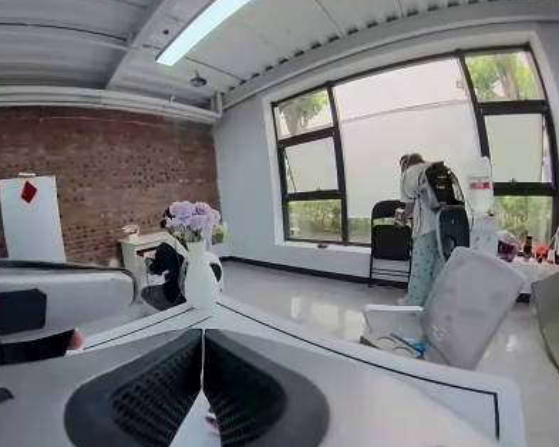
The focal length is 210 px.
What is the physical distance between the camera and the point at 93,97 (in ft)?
5.29

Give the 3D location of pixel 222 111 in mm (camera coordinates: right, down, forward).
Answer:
(-887, -1954, 3416)

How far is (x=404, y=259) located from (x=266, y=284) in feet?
5.32

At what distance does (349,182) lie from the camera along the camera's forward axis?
2916mm

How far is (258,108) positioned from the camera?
308.3cm

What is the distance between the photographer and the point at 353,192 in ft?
9.54

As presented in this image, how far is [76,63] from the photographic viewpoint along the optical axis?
4.339ft

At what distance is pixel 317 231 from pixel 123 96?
3.14 m

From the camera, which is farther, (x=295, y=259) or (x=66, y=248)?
(x=295, y=259)

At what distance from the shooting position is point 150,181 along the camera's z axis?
2.59m

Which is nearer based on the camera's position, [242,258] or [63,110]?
[63,110]

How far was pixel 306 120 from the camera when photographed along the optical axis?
3061mm

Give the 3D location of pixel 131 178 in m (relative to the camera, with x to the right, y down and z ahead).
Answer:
(-1.908, -0.622, 2.347)

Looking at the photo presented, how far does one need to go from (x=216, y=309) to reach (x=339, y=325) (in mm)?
1576

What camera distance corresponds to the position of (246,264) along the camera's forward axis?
3.63 metres

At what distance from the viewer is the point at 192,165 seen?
322.2 centimetres

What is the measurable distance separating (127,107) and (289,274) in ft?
10.54

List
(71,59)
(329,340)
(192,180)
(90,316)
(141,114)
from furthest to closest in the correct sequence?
1. (192,180)
2. (141,114)
3. (71,59)
4. (329,340)
5. (90,316)

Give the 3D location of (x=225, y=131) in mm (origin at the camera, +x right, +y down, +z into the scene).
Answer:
(-855, -1587, 3459)

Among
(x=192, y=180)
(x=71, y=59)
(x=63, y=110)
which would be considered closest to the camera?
(x=71, y=59)

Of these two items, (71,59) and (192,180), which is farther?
(192,180)

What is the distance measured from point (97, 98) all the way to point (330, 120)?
2974mm

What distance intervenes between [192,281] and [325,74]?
2981 mm
